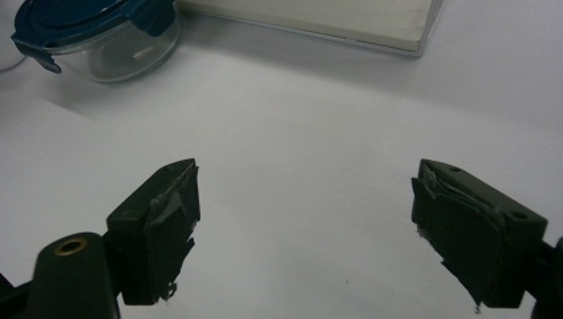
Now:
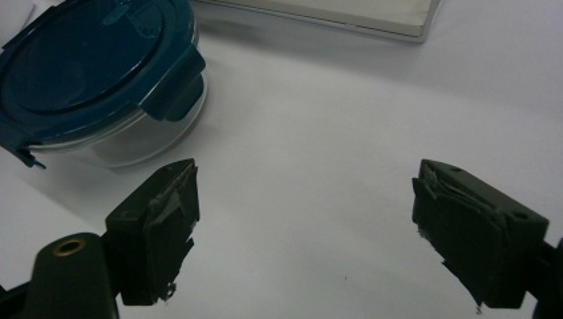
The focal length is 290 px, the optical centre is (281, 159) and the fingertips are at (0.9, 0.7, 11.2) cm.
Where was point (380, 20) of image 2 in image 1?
[378, 35]
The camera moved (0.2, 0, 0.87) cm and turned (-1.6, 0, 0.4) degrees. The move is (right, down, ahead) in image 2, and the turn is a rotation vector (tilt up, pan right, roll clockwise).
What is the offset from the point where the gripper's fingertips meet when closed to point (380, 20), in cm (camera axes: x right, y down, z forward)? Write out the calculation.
Match in image 1: (378, 35)
Lens distortion: small
Without the rotation = (378, 35) rotated by (1.6, 0, -0.4) degrees = (378, 25)
Parallax in y = 25 - 20 = 5 px, too small to triangulate
Estimated depth ≈ 22.6 cm
Right of the camera = (x - centre x) · depth / focal length = (380 - 281) · 22.6 / 290 = 7.7 cm
Down from the camera = (y - centre y) · depth / focal length = (20 - 159) · 22.6 / 290 = -10.8 cm
From the fingertips = (right, down, depth) - fingertips = (7.7, -10.8, 22.6) - (0.9, 0.7, 11.2) = (6.8, -11.5, 11.4) cm
Between the fingers? no
